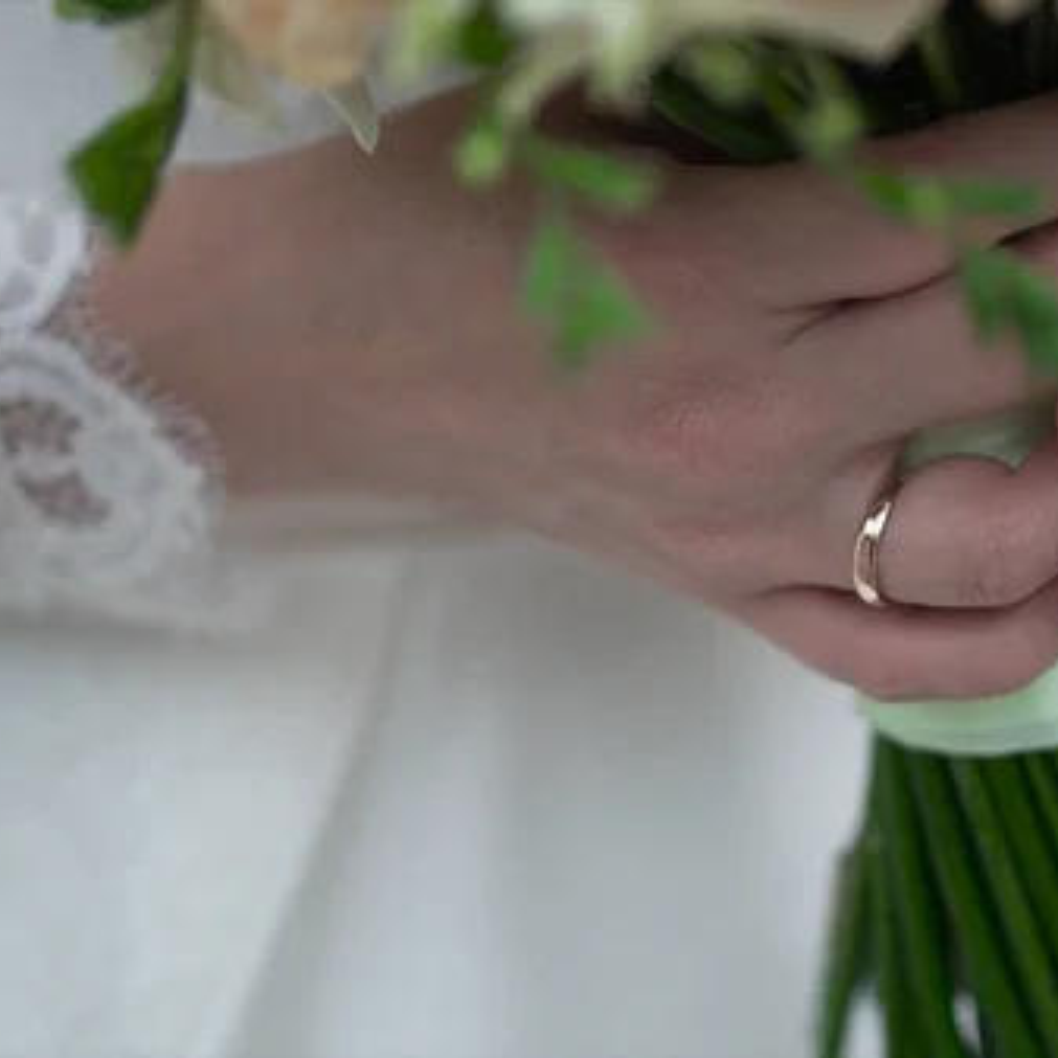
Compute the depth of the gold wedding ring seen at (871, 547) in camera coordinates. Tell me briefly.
Close to 435 mm.
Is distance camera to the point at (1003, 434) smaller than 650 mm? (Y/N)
Y
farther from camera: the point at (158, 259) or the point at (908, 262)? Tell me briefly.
Probably the point at (158, 259).
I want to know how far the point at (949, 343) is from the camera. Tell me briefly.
Roughly 409 mm.
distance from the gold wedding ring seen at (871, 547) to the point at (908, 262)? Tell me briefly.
Around 53 mm.
